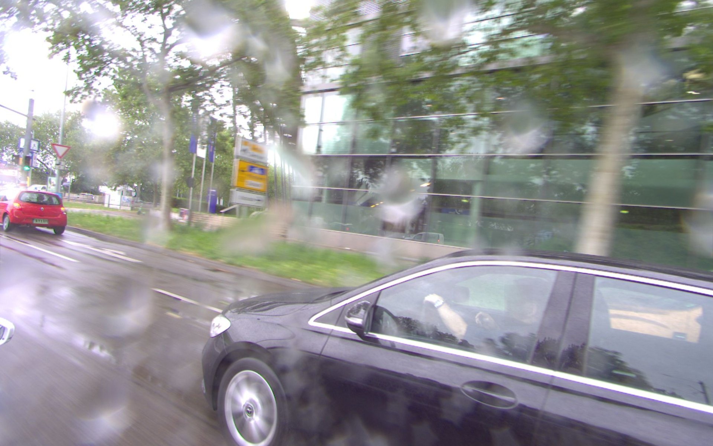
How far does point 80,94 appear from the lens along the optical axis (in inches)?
666

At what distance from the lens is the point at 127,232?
14.6m

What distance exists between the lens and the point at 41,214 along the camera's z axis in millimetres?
12390

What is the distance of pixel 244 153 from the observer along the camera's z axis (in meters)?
12.7

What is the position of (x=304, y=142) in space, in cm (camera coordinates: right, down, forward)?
(-196, -317, 1334)

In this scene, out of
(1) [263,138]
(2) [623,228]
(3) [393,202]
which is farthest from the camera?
(3) [393,202]

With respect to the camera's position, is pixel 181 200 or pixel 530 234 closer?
pixel 530 234

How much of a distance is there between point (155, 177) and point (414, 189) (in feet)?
131

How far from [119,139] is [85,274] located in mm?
41215

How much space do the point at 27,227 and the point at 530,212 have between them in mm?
19281

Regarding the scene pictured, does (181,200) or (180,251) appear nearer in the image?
(180,251)

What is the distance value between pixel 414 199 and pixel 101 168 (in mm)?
35263

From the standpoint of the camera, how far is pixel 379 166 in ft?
104

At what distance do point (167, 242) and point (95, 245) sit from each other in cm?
207

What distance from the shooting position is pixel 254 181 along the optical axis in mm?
13162

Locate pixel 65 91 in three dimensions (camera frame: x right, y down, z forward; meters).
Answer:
(-14.80, -6.90, 18.55)

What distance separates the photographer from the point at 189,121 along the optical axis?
18.5 m

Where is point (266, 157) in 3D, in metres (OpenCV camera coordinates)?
(-3.37, -2.66, 13.53)

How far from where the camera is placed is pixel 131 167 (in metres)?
44.2

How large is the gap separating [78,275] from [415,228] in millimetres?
33936

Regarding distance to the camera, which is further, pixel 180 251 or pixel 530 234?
pixel 530 234

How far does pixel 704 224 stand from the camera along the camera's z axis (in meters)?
13.5

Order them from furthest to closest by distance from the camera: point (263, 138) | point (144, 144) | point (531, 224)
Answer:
point (144, 144) > point (263, 138) > point (531, 224)
